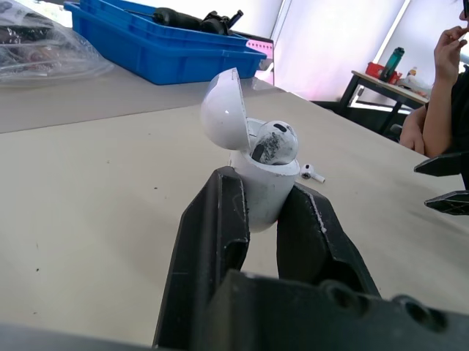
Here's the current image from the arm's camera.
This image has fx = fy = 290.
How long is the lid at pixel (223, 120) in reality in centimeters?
2.1 centimeters.

